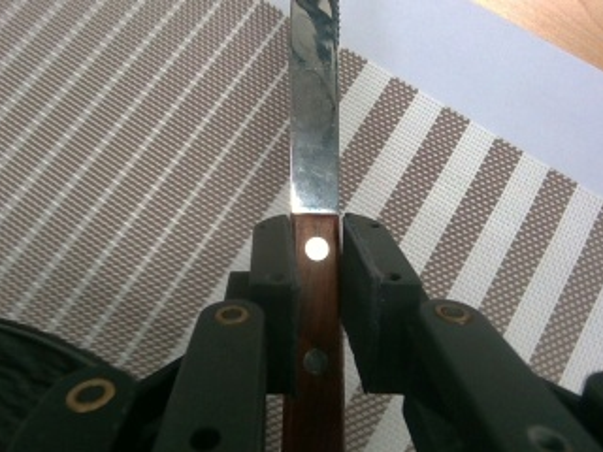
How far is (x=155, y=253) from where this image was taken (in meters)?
0.135

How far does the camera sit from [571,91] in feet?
0.547

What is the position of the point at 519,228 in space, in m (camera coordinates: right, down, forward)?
(0.078, 0.001, 0.150)

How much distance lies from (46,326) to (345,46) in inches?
5.79

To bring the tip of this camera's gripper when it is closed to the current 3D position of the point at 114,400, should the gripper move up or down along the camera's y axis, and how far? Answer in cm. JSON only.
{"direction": "down", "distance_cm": 1.8}

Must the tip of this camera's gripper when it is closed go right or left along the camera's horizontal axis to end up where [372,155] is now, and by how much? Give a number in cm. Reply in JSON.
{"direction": "right", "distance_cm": 2.3}

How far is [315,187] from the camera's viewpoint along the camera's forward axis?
9.9 centimetres

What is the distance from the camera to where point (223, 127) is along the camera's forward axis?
0.486 ft

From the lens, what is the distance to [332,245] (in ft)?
0.314

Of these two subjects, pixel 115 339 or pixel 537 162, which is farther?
pixel 537 162

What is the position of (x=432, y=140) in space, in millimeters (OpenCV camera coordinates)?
(48, -32, 155)

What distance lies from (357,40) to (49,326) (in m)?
0.152

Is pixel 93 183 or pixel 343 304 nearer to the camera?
pixel 343 304

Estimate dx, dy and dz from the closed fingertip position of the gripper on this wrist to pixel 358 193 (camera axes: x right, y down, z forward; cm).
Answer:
(1.8, -1.8, 3.5)

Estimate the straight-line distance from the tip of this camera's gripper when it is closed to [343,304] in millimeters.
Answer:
23

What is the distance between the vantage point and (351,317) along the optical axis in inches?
3.45

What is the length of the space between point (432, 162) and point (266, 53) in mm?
75

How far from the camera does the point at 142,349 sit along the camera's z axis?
0.128 meters

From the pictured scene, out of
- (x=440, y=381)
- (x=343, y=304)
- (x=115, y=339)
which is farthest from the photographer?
(x=115, y=339)

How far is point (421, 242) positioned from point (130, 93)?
0.388 feet

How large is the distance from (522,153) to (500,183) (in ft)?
0.053

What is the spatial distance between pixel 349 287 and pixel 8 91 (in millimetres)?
144

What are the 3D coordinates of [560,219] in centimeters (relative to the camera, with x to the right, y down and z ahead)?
(9.4, -0.2, 15.3)

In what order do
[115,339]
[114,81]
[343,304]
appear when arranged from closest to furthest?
[343,304] → [115,339] → [114,81]

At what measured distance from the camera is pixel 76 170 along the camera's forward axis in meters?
0.139

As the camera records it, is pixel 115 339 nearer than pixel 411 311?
No

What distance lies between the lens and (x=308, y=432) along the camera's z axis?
86 millimetres
